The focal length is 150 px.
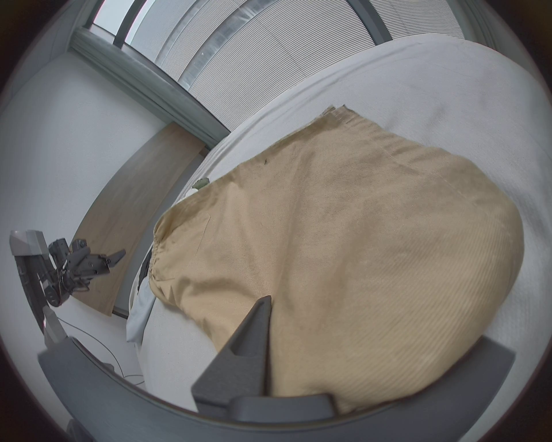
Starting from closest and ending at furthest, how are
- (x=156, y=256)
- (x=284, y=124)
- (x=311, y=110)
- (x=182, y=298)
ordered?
(x=182, y=298) < (x=311, y=110) < (x=284, y=124) < (x=156, y=256)

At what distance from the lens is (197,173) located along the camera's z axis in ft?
2.867

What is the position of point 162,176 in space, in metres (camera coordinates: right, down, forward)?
(-0.815, -0.331, 0.892)

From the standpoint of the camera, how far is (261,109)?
769 mm

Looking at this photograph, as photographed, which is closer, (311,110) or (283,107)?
(311,110)

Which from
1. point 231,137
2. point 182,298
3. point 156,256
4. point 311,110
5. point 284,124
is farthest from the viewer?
point 231,137

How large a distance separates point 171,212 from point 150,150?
3.223 ft

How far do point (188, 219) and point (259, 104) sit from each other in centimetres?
105.2

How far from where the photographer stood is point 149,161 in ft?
2.717

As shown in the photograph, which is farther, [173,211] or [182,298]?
[173,211]

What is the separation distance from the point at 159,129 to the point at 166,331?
4.874 ft

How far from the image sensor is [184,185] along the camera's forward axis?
3.344ft

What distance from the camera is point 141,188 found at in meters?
0.764

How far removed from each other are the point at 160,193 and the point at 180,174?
22.6 cm

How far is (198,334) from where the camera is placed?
5.20 inches

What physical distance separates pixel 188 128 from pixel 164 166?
42.2cm

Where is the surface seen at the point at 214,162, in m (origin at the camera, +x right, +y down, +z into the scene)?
(-0.252, -0.246, 0.564)

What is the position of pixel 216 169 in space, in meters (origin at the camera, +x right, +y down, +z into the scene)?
(-0.216, -0.190, 0.502)

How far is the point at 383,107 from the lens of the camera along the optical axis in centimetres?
11.6

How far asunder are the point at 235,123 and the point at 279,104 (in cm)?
80.0

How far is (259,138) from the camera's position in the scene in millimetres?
344

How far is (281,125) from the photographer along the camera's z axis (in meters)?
0.295
